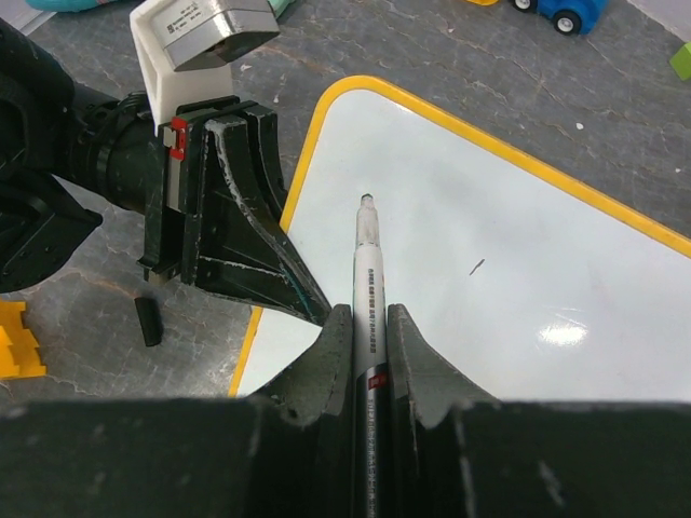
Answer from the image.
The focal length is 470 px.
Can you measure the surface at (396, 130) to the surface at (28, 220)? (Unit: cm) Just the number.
20.5

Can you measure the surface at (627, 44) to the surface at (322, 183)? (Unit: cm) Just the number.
39.9

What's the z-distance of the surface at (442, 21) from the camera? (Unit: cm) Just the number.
46.0

